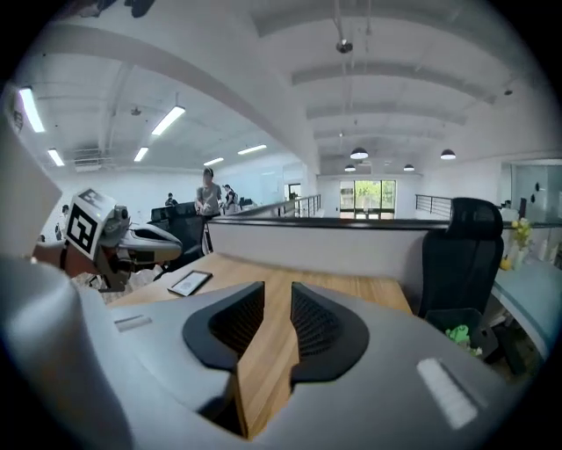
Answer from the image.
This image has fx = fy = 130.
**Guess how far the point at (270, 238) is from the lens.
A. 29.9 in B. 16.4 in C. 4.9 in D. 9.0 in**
A

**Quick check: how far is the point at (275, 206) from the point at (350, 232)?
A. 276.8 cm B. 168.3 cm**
B

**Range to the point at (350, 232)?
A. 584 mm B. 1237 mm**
A

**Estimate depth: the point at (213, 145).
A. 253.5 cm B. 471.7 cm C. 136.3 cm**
B

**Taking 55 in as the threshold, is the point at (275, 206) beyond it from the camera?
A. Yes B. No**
A

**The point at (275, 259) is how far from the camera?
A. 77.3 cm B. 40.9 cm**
A

